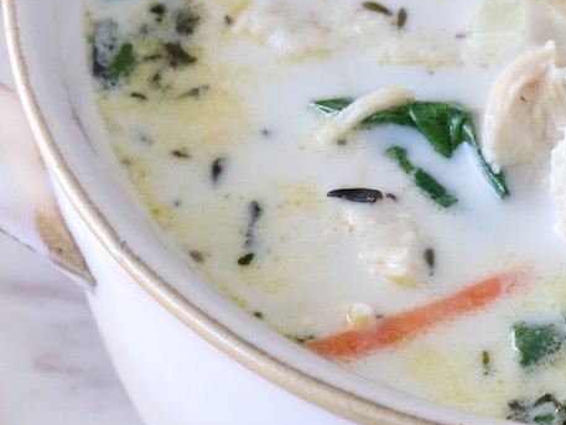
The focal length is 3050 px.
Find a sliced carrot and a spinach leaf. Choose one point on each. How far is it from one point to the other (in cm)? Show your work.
Sliced carrot: at (420, 317), depth ≈ 34.9 cm
Spinach leaf: at (431, 127), depth ≈ 36.6 cm
Offset in the image plane ≈ 2.0 cm
Depth offset = 36.6 - 34.9 = 1.7 cm
Straight-line distance = √(offset in the image plane² + depth offset²) = √(2.0² + 1.7²) = 2.6 cm
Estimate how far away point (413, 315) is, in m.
0.349
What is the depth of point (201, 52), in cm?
37.6
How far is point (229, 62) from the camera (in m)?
0.375
